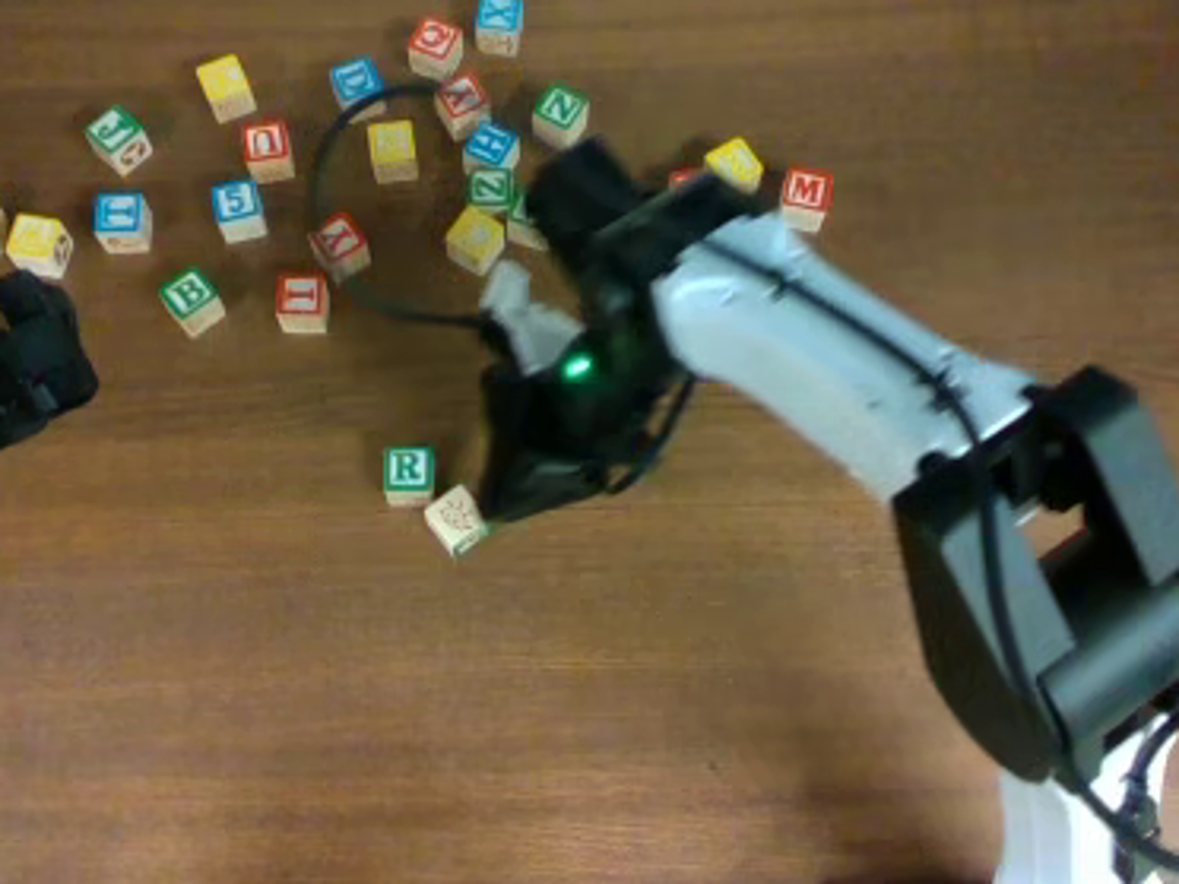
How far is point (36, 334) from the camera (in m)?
0.663
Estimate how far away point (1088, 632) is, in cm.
50.3
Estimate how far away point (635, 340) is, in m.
0.692
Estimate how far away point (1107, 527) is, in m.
0.533
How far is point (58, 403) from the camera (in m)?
0.673
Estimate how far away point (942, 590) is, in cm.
50.5
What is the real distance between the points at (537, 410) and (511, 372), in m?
0.026
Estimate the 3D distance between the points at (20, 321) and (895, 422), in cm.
39.5
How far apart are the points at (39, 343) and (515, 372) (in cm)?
25.1
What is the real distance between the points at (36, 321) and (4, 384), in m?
0.033
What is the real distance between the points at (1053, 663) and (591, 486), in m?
0.335
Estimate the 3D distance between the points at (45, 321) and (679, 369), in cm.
30.9
